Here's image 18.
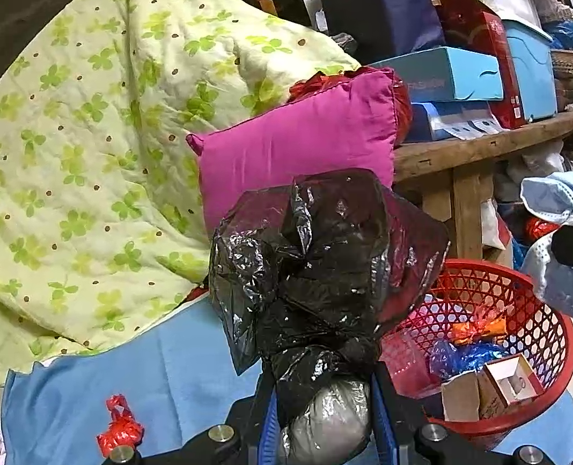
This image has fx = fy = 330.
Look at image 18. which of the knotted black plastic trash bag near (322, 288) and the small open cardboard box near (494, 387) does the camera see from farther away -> The small open cardboard box
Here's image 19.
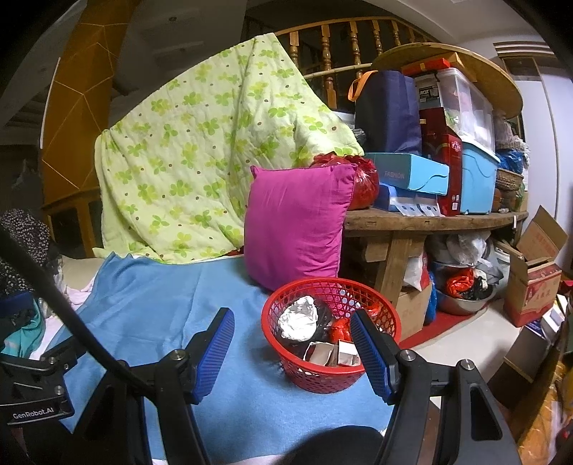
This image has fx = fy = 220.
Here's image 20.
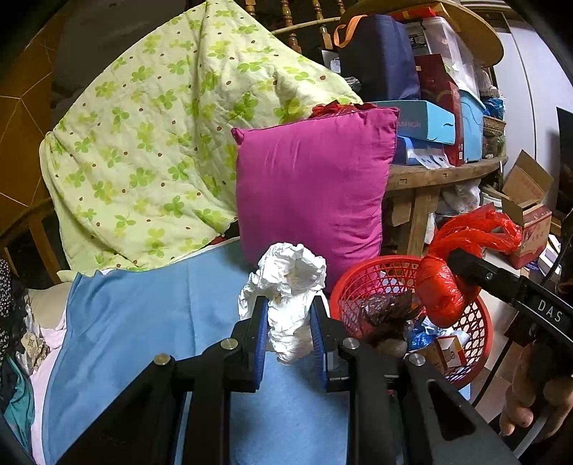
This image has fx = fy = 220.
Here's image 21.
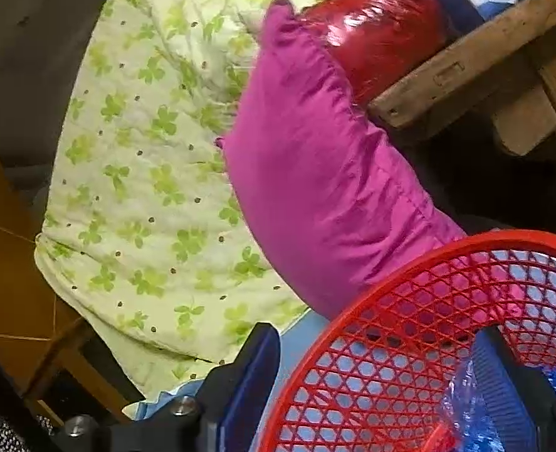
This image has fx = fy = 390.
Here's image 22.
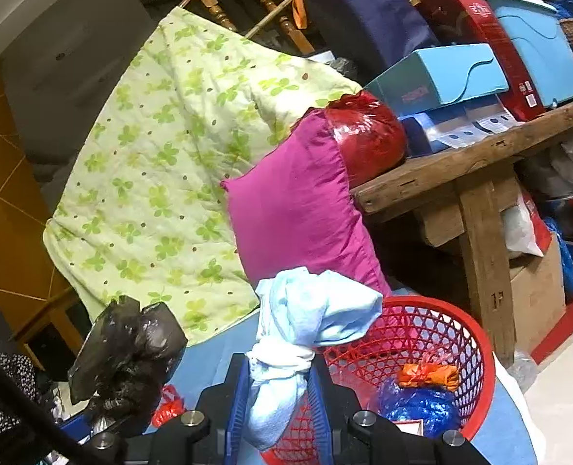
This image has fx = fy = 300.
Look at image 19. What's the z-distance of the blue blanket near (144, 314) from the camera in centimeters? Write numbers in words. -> Fifty-four centimetres
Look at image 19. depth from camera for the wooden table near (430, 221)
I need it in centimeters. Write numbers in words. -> Sixty-one centimetres
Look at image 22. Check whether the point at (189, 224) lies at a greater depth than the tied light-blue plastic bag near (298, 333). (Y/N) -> Y
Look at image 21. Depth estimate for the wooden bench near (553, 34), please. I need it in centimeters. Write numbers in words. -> Thirty-three centimetres
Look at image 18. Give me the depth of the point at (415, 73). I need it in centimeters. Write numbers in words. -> Fifty-seven centimetres
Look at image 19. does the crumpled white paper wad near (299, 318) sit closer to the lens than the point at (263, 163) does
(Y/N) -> Y
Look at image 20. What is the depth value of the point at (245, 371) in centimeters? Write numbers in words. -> Seven centimetres
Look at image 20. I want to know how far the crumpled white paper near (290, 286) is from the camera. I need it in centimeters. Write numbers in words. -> Twelve centimetres
